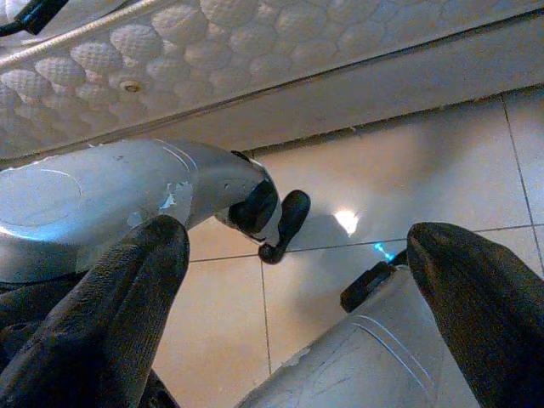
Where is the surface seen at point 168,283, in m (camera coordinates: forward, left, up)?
(0.090, 0.027, -0.021)

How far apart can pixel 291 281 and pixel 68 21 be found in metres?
0.577

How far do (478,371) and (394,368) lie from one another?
0.087 m

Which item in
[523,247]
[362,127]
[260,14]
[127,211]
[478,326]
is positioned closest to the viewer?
[478,326]

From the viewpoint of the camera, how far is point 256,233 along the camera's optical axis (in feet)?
1.539

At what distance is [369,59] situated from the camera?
47.0cm

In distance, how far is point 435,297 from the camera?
0.090m

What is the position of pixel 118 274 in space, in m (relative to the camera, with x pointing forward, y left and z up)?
(0.069, 0.031, -0.015)

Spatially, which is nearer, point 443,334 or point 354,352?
point 443,334

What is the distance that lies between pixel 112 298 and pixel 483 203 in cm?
69.4

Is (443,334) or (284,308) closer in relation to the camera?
(443,334)

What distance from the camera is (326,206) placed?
0.722 metres

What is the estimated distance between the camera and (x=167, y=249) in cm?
8.9

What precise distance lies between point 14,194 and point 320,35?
36.6 centimetres

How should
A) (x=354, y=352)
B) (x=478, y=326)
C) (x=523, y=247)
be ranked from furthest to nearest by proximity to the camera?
(x=523, y=247) → (x=354, y=352) → (x=478, y=326)

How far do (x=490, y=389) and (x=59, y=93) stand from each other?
0.609m

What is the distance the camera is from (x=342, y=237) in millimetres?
705

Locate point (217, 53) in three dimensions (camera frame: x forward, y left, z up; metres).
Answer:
(0.444, 0.069, 0.191)

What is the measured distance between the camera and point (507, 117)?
0.624 m

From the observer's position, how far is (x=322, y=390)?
0.136 m

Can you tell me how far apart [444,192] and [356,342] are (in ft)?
1.872

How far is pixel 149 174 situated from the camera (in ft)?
0.777
